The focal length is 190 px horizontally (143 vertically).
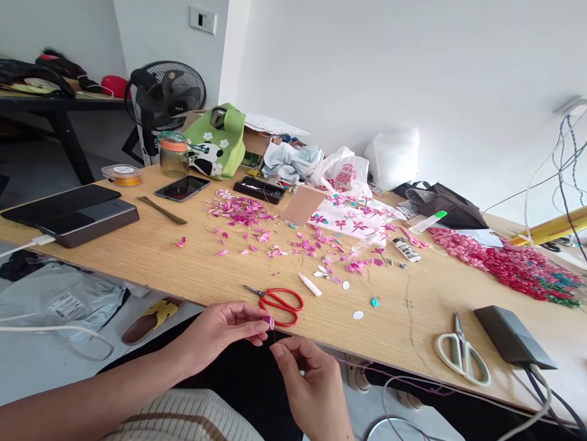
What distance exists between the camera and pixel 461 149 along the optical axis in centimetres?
136.8

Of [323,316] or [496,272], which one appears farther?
[496,272]

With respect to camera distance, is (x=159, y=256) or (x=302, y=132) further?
(x=302, y=132)

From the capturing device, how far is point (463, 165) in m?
1.386

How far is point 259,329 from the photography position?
249 millimetres

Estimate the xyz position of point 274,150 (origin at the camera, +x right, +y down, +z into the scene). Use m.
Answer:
(-0.075, -0.357, 0.737)

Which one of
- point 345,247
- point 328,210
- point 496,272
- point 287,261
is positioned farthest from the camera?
point 496,272

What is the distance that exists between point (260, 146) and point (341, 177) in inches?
15.72

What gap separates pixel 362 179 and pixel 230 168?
480 millimetres

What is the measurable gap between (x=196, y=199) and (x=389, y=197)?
96.6 centimetres

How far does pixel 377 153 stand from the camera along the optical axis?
1.085 metres

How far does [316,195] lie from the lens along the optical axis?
1.614 feet

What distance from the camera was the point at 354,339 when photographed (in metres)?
0.344

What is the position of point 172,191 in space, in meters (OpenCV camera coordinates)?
(-0.422, -0.135, 0.634)

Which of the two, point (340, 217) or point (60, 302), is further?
point (60, 302)

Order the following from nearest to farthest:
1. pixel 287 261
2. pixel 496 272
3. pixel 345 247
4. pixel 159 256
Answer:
1. pixel 159 256
2. pixel 287 261
3. pixel 345 247
4. pixel 496 272

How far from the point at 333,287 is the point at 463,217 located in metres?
0.792

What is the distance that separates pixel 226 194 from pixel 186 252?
0.916 feet

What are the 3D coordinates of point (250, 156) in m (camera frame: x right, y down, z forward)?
(-0.182, -0.351, 0.780)

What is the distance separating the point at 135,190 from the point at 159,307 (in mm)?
733

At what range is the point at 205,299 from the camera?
0.314m

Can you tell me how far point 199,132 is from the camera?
588 mm

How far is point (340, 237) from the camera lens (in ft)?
1.940
